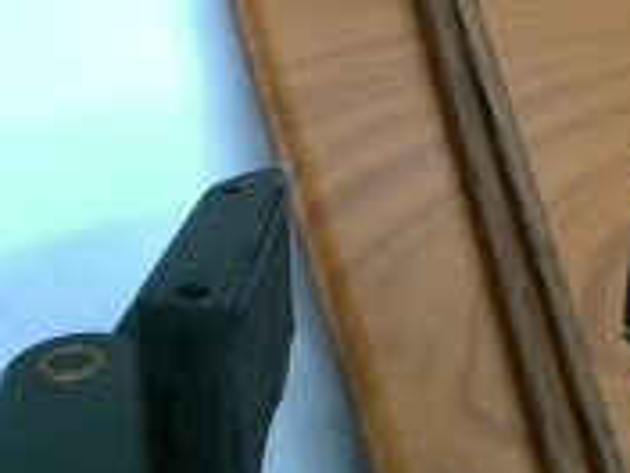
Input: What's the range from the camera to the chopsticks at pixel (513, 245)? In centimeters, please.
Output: 15.7 centimeters
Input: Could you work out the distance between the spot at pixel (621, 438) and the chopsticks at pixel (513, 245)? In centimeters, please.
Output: 4.4 centimeters
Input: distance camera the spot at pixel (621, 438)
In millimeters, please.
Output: 146 millimeters
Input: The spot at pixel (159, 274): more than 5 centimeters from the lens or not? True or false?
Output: true
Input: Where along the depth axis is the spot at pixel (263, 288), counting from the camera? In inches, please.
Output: 3.5 inches
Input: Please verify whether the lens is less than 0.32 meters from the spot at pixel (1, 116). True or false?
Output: true
